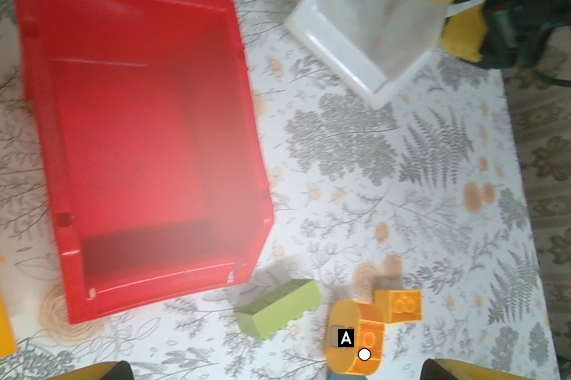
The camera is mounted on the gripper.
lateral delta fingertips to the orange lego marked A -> 3.0 in right
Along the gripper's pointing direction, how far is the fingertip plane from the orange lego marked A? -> 7.1 in
